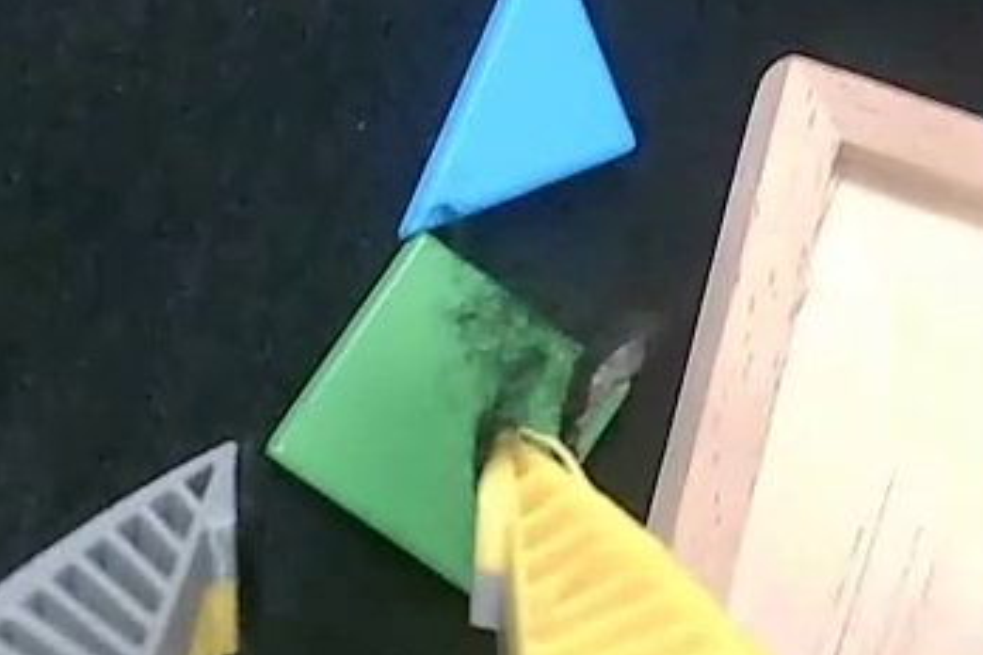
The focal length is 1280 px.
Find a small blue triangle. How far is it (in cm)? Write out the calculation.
Location: (538, 114)
Endpoints: (467, 75), (633, 146)
Apparent size = sqrt((633 - 467)^2 + (146 - 75)^2) = 181 px
Real size: about 2.4 cm
Distance = focal length * real size / apparent size = 1280 * 2.4 / 181 = 17.0 cm
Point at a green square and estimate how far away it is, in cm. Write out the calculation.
Location: (444, 348)
Endpoints: (362, 521), (514, 297)
Apparent size = sqrt((514 - 362)^2 + (521 - 297)^2) = 271 px
Real size: about 3.4 cm
Distance = focal length * real size / apparent size = 1280 * 3.4 / 271 = 16.1 cm
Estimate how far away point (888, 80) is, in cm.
17.9
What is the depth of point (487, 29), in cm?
16.8
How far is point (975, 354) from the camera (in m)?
0.178
